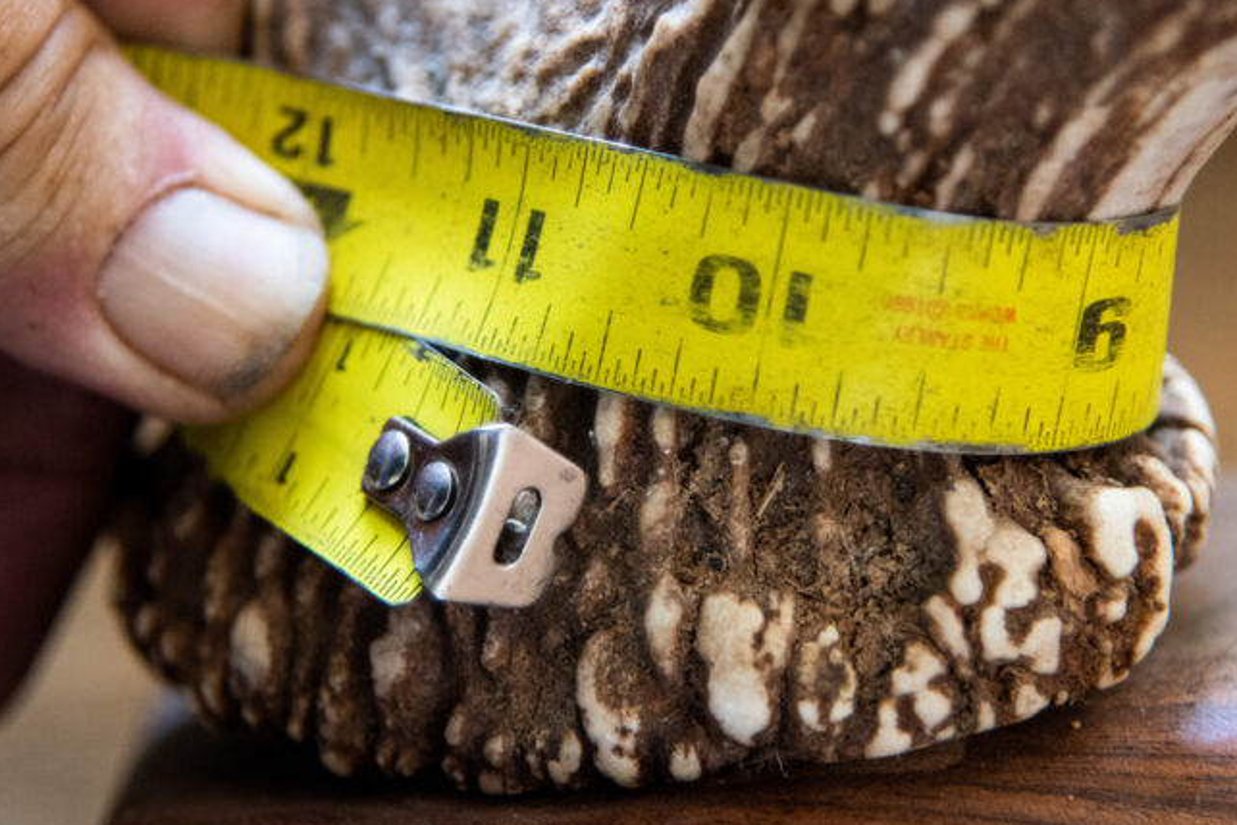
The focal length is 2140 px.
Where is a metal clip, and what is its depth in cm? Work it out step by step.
Position in the image: (476, 507)
Edge pixels: (372, 450), (555, 554)
Size in pixels = sqrt((555 - 372)**2 + (554 - 450)**2) = 210 px
Actual size ~ 2.2 cm
Depth = focal length * actual size / size in pixels = 2140 * 2.2 / 210 = 22.4 cm
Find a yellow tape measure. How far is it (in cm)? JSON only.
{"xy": [588, 284], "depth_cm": 22.8}
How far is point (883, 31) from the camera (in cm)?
21.4
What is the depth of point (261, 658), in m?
0.250
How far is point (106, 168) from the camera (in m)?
0.243
